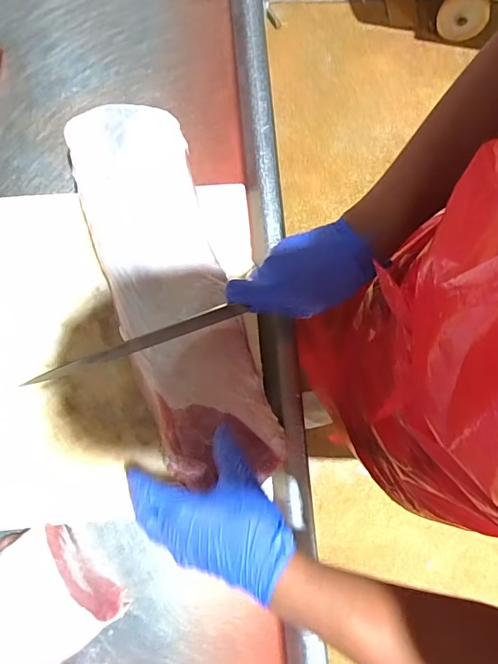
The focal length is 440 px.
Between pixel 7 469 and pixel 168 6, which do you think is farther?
pixel 168 6

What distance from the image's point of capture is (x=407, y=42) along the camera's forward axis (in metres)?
1.589

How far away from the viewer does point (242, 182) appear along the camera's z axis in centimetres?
56.1

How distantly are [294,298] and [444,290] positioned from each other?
6.37 inches

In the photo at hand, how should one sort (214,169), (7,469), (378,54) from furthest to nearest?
(378,54)
(214,169)
(7,469)

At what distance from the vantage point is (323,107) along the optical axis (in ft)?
4.984

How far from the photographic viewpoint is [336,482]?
1321 mm

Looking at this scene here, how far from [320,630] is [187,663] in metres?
0.249

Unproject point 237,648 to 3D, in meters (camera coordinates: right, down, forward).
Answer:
(-0.012, 0.343, 0.477)

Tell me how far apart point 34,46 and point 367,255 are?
561mm

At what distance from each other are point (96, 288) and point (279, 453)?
0.932 ft

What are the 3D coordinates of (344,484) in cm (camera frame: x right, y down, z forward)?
(28.5, 45.6, 131.7)

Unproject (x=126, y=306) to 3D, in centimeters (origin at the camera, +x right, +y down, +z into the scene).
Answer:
(-12.9, -2.7, 46.5)

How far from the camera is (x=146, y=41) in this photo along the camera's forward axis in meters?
0.607

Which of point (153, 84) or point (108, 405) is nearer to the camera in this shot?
point (108, 405)

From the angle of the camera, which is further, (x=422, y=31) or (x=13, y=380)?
(x=422, y=31)

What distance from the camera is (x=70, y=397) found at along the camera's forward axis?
49.4cm

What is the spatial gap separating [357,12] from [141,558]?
1.911m

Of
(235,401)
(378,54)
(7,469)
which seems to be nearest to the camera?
(235,401)

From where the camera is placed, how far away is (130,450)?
487 mm

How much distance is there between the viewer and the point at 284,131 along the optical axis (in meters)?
1.491

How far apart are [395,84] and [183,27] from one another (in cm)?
123.4

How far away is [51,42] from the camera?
61.1 cm
